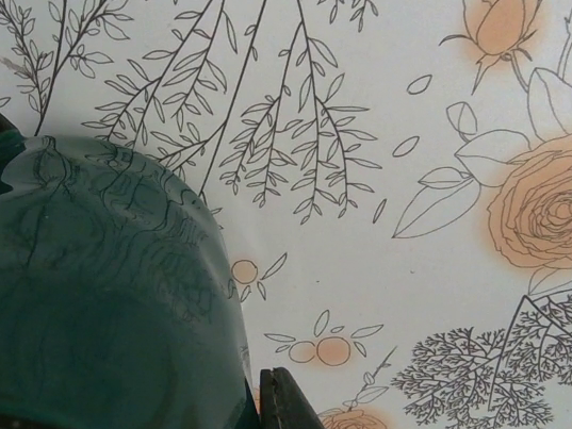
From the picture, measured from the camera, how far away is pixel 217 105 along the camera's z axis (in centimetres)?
11.5

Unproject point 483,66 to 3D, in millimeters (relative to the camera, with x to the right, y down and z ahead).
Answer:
(46, -35, 114)

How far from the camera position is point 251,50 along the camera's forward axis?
10.9cm

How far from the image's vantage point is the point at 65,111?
0.113 metres

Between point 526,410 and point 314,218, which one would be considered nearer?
point 314,218

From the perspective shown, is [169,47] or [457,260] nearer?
[169,47]

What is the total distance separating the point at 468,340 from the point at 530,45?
0.088 metres

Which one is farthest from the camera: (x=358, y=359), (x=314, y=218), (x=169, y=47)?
(x=358, y=359)

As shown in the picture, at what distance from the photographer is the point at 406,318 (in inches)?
5.82

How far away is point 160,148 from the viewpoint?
4.69 inches

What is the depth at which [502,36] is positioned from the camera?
11.1 cm

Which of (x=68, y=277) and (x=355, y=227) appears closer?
(x=68, y=277)

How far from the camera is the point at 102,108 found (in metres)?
0.113

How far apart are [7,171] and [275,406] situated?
0.077 metres

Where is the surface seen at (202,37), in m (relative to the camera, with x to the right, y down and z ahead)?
(-0.020, -0.042, 0.107)

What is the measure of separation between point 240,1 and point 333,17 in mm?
22

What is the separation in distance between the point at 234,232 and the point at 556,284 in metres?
0.096

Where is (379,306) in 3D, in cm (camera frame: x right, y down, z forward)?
(2.8, 2.8, 14.6)

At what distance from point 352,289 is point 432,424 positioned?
69mm

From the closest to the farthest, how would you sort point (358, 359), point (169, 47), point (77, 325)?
point (77, 325)
point (169, 47)
point (358, 359)

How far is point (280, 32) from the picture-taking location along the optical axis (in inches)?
4.25

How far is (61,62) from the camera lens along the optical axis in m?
0.108

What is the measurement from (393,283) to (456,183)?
35 mm
